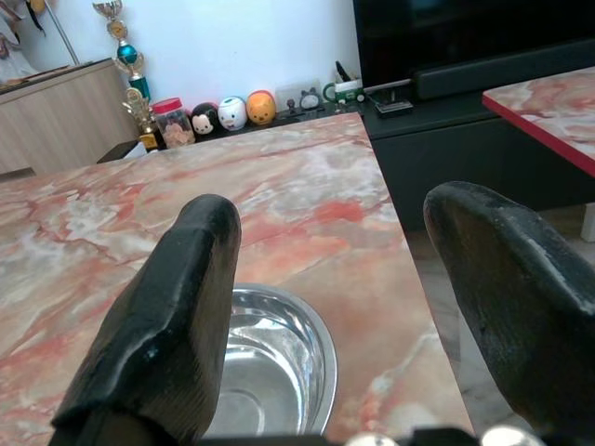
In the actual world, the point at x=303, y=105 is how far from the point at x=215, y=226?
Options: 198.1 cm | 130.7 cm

130.7 cm

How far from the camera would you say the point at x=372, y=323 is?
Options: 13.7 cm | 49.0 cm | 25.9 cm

25.9 cm

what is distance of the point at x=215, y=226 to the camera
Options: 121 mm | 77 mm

77 mm

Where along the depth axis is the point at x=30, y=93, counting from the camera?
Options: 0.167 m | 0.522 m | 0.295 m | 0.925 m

0.925 m

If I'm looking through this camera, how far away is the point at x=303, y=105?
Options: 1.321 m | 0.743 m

1.321 m

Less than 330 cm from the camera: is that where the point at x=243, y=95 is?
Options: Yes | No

Yes

